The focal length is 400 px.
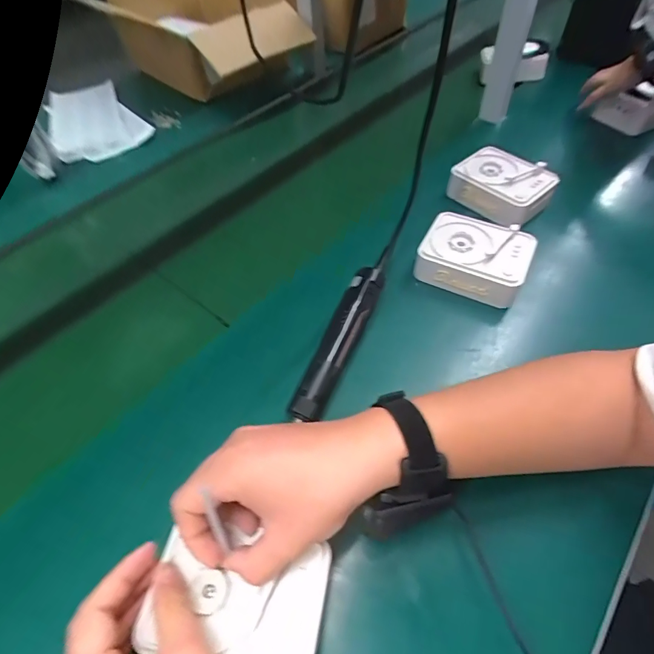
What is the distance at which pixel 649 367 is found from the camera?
0.307 meters

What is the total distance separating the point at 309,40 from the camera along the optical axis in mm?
847

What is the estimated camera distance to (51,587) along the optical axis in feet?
1.277

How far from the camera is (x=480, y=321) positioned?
1.594 ft

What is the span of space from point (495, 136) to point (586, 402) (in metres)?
0.637

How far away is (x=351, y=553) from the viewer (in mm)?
344

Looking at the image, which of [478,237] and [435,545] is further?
[478,237]

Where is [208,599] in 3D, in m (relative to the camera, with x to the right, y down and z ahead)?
(-0.087, 0.200, 0.294)

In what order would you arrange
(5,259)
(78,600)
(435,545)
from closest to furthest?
1. (435,545)
2. (78,600)
3. (5,259)

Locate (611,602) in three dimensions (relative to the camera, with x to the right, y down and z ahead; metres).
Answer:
(0.224, 0.217, 0.316)

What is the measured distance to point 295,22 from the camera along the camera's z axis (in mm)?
821

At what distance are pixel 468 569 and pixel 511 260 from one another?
1.078 ft

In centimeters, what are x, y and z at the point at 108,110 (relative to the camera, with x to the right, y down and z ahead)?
(-47.2, -46.7, 86.3)

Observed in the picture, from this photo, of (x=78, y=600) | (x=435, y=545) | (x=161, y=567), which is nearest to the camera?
(x=161, y=567)

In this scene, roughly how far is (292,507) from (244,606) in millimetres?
102

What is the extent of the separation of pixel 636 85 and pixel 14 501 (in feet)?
3.275

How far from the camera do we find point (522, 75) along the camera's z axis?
84.3cm

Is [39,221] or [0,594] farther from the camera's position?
[39,221]

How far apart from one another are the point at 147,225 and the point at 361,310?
588 mm

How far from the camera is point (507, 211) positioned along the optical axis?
0.556 m

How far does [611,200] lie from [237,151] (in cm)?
68.7

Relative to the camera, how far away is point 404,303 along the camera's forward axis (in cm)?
49.2

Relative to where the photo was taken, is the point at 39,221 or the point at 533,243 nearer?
the point at 533,243
